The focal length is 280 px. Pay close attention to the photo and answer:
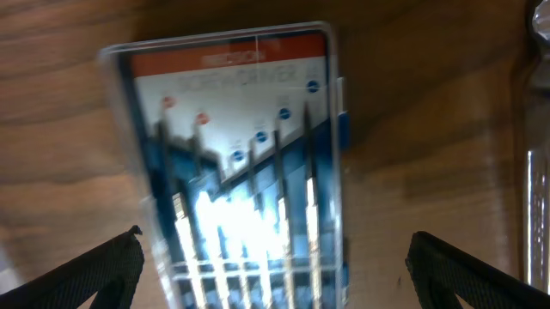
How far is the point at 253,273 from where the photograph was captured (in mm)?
117

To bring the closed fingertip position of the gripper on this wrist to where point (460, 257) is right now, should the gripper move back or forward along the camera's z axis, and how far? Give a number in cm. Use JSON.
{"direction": "back", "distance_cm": 1.9}

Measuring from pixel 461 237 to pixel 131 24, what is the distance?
0.153m

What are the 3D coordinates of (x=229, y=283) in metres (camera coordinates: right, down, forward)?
(-0.018, 0.056, 0.119)

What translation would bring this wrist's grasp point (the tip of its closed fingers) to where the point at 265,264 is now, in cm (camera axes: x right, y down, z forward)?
(-0.3, 1.1, 2.0)

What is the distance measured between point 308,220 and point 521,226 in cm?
9.0

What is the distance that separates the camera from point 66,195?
11.5 centimetres

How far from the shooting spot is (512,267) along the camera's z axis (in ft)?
0.402

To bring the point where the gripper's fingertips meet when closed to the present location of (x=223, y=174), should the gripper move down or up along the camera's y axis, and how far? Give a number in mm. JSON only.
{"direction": "up", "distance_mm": 27}

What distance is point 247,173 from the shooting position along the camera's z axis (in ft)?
0.336

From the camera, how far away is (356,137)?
0.341 ft

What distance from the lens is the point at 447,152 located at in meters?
0.105

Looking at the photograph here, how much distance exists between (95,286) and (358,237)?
95 mm

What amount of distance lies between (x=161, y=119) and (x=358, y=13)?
0.075 meters

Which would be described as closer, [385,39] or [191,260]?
[385,39]

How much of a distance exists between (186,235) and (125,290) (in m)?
0.029

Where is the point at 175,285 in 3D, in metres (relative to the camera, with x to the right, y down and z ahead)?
(-0.042, 0.057, 0.120)

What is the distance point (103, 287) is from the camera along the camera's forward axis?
2.99 inches

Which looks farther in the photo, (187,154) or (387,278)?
(387,278)

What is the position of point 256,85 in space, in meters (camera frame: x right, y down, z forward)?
(-0.005, -0.023, 0.093)

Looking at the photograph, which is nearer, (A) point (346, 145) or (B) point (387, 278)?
(A) point (346, 145)

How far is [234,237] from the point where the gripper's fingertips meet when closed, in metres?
0.022

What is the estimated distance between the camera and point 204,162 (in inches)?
3.99

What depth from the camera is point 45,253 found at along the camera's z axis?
125mm

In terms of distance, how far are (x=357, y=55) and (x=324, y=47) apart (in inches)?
0.53
